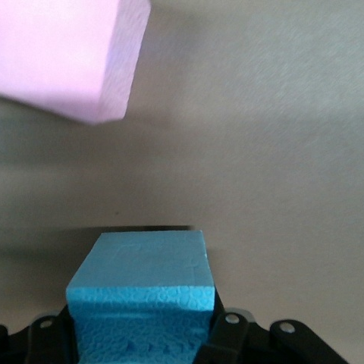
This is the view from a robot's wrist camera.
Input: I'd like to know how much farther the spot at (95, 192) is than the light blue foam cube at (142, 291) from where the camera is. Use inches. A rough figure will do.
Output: 3 inches behind.
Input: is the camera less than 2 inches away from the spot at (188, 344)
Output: No
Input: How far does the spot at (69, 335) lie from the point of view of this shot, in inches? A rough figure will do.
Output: It's roughly 5 inches from the lens.
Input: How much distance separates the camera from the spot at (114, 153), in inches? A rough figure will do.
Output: Somewhere near 7 inches.
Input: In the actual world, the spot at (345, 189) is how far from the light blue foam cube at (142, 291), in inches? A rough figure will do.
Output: 5 inches
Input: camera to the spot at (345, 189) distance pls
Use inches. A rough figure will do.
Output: That's 7 inches.
